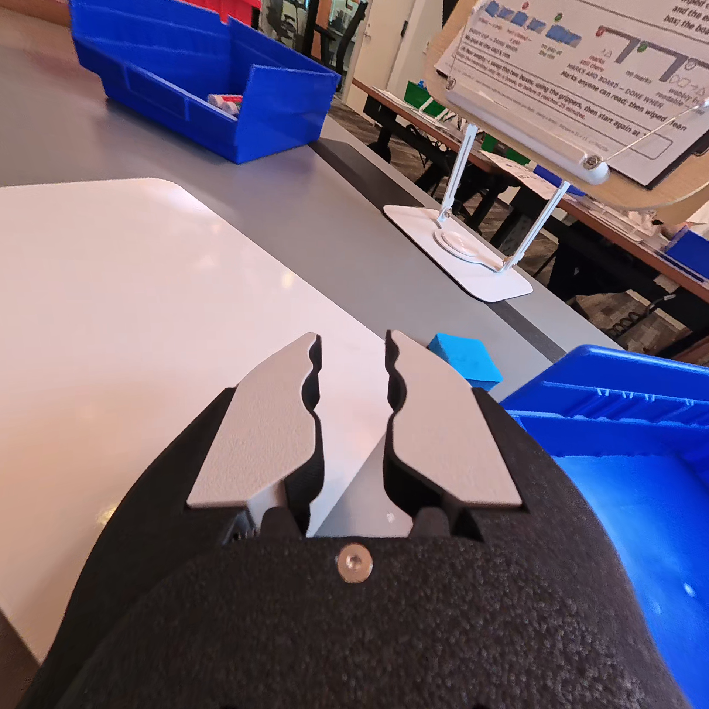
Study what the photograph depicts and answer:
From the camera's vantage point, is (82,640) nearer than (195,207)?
Yes

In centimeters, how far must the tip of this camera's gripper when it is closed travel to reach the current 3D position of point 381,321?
13.4

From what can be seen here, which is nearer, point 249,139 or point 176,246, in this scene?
point 176,246

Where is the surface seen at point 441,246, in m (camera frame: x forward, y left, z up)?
(0.434, -0.127, 0.158)

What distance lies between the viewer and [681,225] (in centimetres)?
143.4

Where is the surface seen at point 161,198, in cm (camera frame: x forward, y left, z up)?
(27.7, 18.0, 14.6)

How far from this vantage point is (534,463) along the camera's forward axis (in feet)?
0.23

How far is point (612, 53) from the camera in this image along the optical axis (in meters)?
0.27

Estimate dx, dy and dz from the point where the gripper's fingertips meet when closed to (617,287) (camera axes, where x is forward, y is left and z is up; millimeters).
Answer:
(1463, -1422, 356)

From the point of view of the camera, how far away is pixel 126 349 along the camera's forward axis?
0.561 ft

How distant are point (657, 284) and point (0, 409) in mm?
1792

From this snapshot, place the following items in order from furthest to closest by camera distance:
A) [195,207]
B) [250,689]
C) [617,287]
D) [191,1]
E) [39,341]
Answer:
1. [617,287]
2. [191,1]
3. [195,207]
4. [39,341]
5. [250,689]

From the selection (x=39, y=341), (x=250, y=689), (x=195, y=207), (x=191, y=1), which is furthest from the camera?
(x=191, y=1)

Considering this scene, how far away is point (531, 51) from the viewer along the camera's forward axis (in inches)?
12.17

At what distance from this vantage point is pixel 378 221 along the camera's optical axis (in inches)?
16.72

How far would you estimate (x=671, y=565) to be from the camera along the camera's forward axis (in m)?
0.20

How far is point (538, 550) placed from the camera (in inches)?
2.15

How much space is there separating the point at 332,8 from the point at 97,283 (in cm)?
522.0

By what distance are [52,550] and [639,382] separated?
0.960 ft

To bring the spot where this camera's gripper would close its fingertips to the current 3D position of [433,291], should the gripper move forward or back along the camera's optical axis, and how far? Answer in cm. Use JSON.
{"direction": "forward", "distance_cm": 20.2}

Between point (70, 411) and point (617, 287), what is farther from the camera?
point (617, 287)

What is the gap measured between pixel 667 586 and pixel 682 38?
42.1cm

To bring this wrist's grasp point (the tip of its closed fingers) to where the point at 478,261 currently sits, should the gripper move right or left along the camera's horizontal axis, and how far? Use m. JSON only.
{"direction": "right", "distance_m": 0.181}

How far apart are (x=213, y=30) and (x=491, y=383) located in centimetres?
68.2

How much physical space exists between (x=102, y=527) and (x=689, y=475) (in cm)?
45.0

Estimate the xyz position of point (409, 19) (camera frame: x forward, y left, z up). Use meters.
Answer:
(3.847, -0.714, 4.329)

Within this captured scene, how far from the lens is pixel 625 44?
0.27 m
